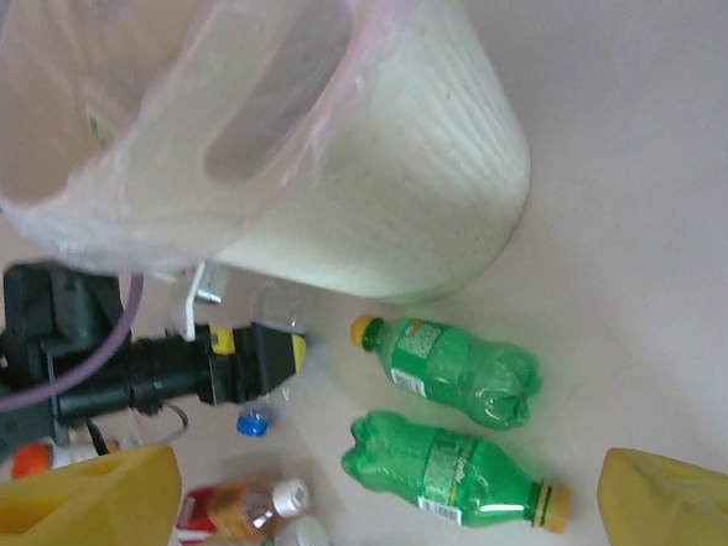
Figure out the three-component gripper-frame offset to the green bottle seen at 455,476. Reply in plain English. Should be 0.05 metres to the right, 0.18 metres down and 0.17 metres forward.
